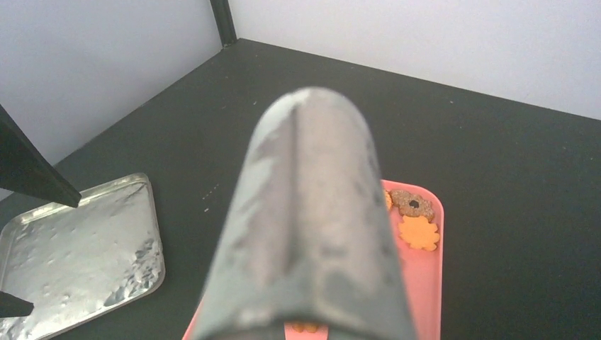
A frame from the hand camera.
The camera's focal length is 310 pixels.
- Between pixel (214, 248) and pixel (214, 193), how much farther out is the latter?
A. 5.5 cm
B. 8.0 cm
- A
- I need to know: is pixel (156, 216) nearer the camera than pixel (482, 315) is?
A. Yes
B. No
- B
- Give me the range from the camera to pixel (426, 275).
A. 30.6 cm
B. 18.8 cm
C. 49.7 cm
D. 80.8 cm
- A
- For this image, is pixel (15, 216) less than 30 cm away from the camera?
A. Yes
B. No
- B
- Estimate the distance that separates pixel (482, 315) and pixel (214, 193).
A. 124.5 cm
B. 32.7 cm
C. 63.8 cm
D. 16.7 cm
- B
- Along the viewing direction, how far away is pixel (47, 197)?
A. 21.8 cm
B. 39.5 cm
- A
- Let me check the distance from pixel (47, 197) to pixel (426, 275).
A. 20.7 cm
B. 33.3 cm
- B
